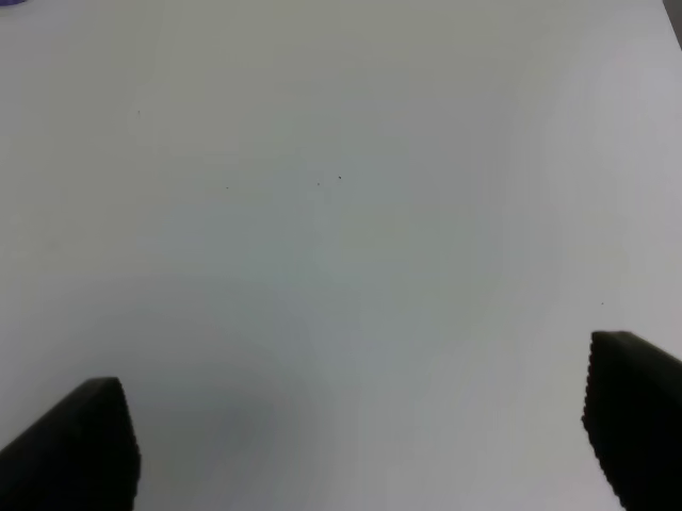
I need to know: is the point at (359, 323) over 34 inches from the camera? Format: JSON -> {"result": false}
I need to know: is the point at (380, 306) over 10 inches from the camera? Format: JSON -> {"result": true}
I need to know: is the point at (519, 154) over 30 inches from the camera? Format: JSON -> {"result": false}
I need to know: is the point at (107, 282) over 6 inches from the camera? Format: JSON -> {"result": true}
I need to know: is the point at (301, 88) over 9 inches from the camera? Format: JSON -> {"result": true}
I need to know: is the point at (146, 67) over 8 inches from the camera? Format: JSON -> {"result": true}
